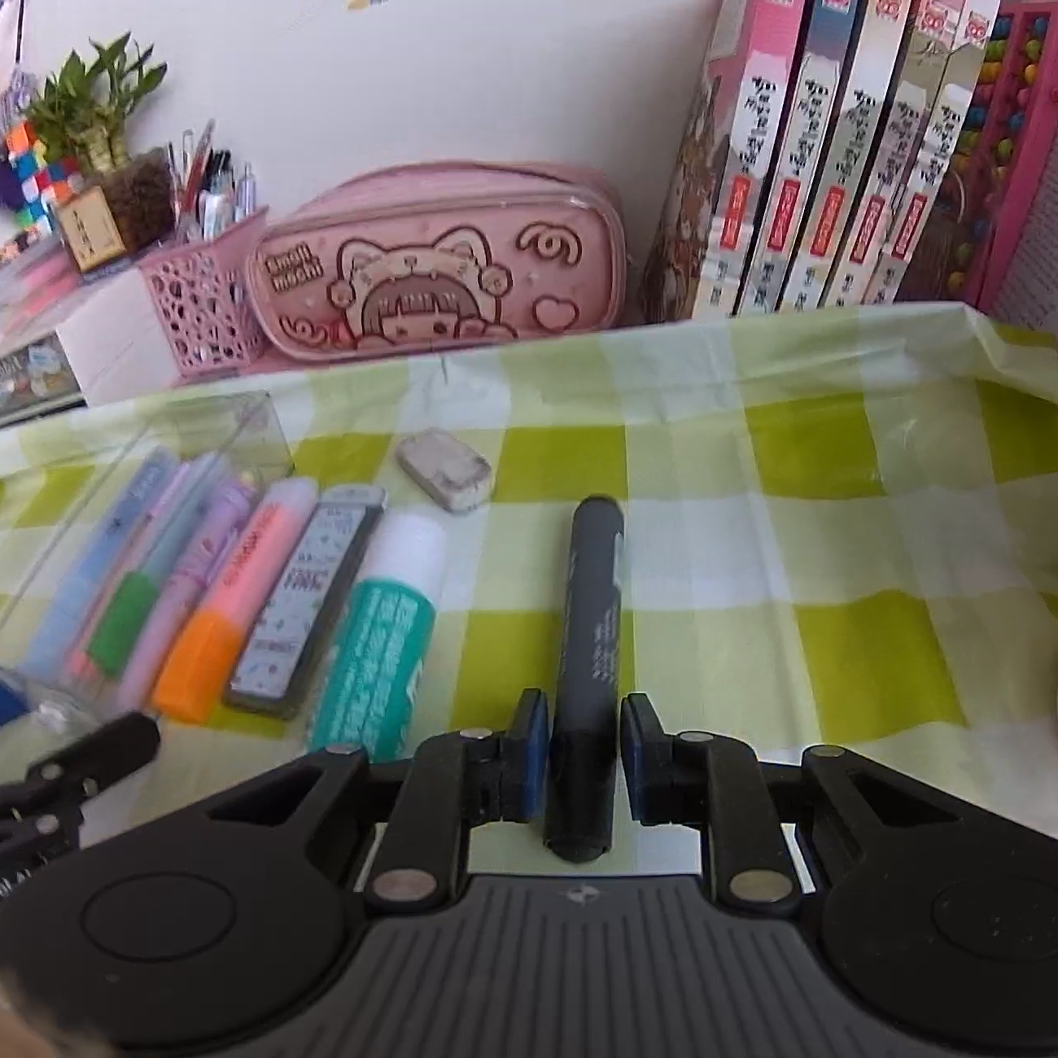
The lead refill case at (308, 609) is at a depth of 20.2 centimeters.
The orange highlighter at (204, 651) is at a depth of 18.2 centimeters.
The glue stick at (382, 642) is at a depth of 16.6 centimeters.
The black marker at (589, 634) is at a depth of 17.0 centimeters.
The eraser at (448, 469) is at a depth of 24.7 centimeters.
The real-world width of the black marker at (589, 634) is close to 1.5 centimeters.
